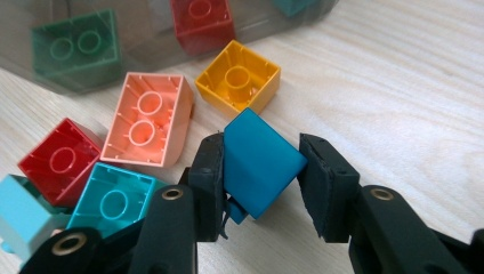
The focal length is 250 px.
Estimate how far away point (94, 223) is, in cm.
11.3
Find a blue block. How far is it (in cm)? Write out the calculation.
Location: (264, 162)
Edge pixels: (224, 138), (282, 190)
Apparent size = √((282 − 224)² + (190 − 138)²) = 78 px
True size ≈ 2.8 cm
Depth = focal length × true size / apparent size = 250 × 2.8 / 78 = 9.0 cm
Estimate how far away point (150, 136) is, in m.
0.124
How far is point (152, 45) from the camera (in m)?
0.132
